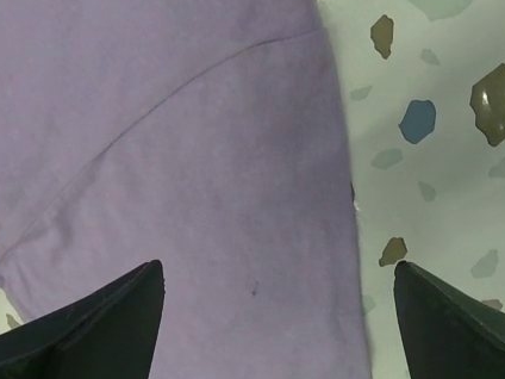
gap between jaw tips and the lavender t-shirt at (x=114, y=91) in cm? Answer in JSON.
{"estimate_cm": 10.9}
